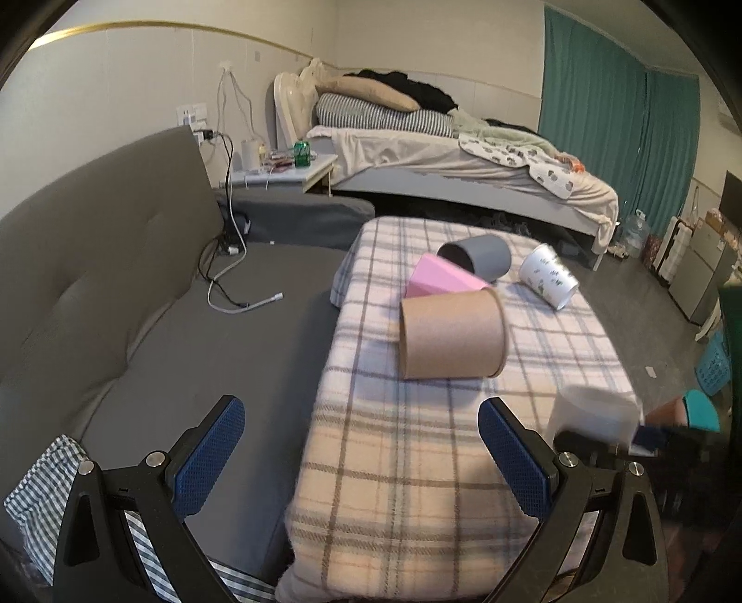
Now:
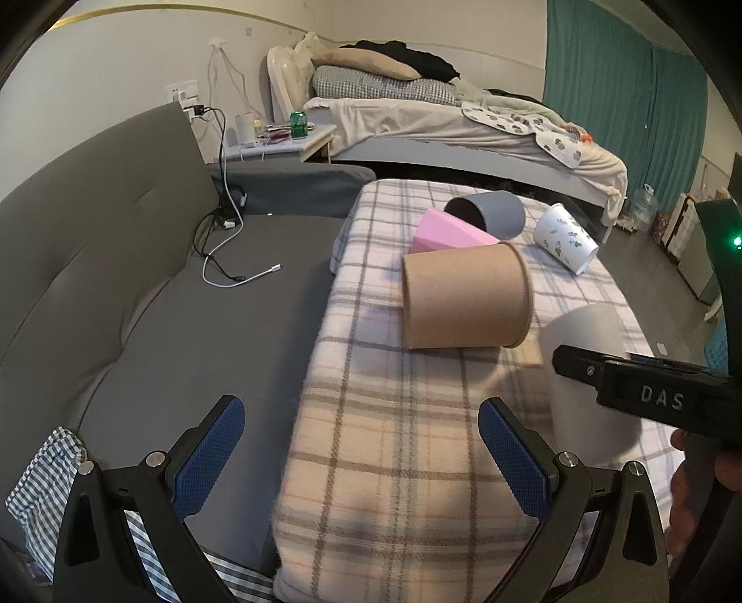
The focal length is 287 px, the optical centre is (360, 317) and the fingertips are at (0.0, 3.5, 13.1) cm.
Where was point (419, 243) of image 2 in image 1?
[414, 286]
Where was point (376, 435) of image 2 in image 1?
[376, 449]
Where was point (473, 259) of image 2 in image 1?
[460, 303]
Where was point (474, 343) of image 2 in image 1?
[460, 373]
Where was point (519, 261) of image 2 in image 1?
[498, 306]
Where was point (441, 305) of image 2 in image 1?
[432, 342]
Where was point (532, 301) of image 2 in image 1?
[510, 338]
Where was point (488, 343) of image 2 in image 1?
[471, 374]
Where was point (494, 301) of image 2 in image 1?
[476, 339]
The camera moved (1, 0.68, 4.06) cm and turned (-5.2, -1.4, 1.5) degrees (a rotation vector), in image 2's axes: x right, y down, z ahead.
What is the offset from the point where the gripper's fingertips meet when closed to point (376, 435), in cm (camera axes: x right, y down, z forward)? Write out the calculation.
Match in image 1: (376, 449)
Lens distortion: too large to triangulate
Depth: about 18.4 cm
Right of the camera: about 1.1 cm
Down from the camera: about 8.0 cm
Offset = (right, down, depth) - fingertips = (1.1, 8.0, 18.4) - (0.0, 3.5, 13.1) = (1.1, 4.5, 5.3) cm
If I closed now, would that point be between the fingertips? no
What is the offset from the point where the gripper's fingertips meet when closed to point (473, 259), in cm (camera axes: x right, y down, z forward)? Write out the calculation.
Match in image 1: (460, 303)
Lens distortion: too large to triangulate
Depth: about 18.8 cm
Right of the camera: about 8.0 cm
Down from the camera: about -4.1 cm
Offset = (right, down, depth) - fingertips = (8.0, -4.1, 18.8) - (0.0, 3.5, 13.1) = (8.0, -7.6, 5.7) cm
If I closed now, would that point be between the fingertips? no
